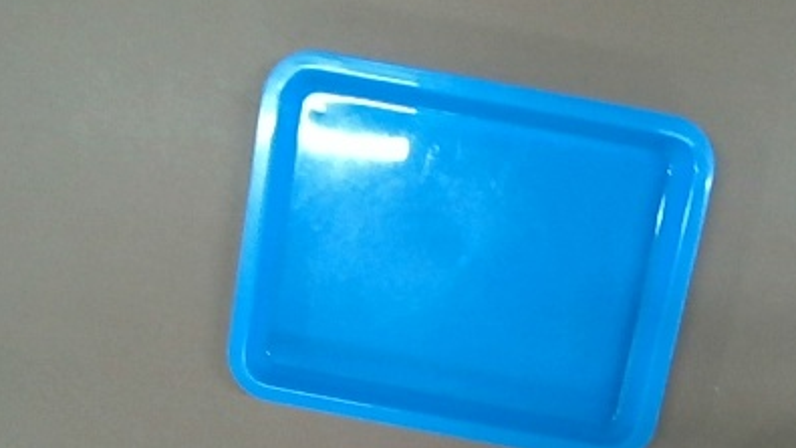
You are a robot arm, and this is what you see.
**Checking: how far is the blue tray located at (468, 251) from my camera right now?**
about 0.609 m

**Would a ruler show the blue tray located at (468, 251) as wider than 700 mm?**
no

